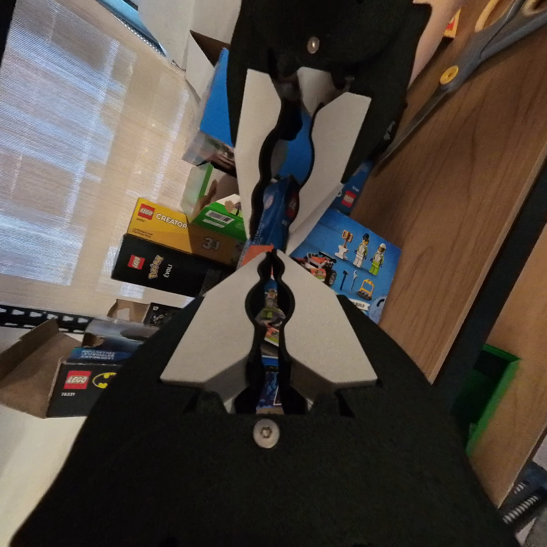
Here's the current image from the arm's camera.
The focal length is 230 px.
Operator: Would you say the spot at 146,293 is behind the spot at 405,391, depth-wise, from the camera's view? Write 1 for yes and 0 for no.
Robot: 1
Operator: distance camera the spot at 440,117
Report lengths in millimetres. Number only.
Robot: 252
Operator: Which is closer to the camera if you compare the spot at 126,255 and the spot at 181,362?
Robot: spot at 181,362
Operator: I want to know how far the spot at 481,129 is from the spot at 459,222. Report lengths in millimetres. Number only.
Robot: 92
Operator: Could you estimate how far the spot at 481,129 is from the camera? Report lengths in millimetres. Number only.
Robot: 215
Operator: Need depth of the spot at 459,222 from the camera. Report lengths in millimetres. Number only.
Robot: 208
